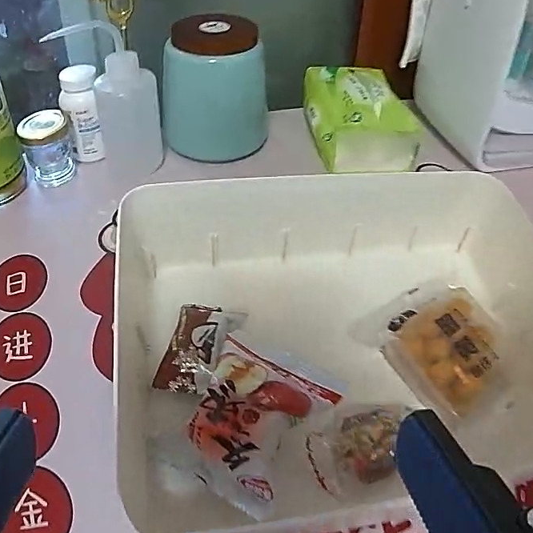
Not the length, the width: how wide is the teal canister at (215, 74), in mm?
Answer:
101 mm
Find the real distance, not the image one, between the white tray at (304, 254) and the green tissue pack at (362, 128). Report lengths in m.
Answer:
0.151 m
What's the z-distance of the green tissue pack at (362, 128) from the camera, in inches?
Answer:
17.8 in
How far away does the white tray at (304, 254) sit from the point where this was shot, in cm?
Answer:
41.3 cm
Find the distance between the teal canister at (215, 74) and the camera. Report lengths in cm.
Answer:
42.8 cm
